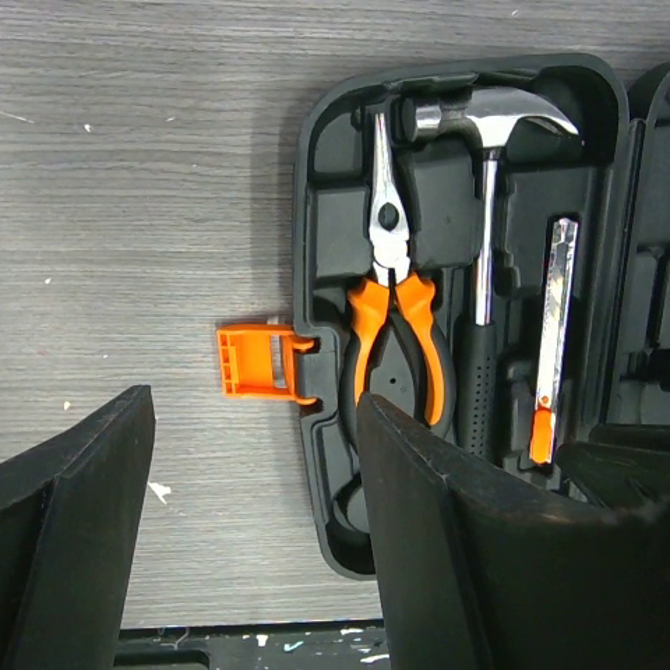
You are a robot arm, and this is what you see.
### The flipped-out orange latch near column 243, row 342 is fixed in place; which horizontal direction should the hammer near column 486, row 115 be shifted to reach it?
Left

### is the claw on the left of the orange-handled pliers near column 390, row 229?
Yes

### Toward the orange-handled pliers near column 390, row 229 in the image: is the hammer near column 486, row 115 moved up or down?
Down

### Tell me whether the hammer near column 486, row 115 needs to go down or up in the image to reach the flipped-out orange latch near column 243, row 342.
Down

### Would the gripper fingertips overshoot the orange-handled pliers near column 390, row 229 given a forward move of 200 mm?
Yes

